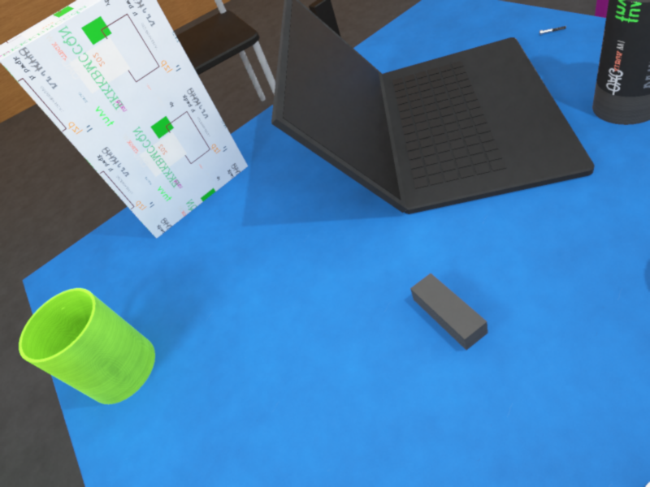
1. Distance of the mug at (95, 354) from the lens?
approximately 0.470 meters
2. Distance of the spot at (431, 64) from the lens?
approximately 0.752 meters
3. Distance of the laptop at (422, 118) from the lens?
approximately 0.667 meters
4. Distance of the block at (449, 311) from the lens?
approximately 0.449 meters
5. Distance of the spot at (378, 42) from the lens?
approximately 0.874 meters
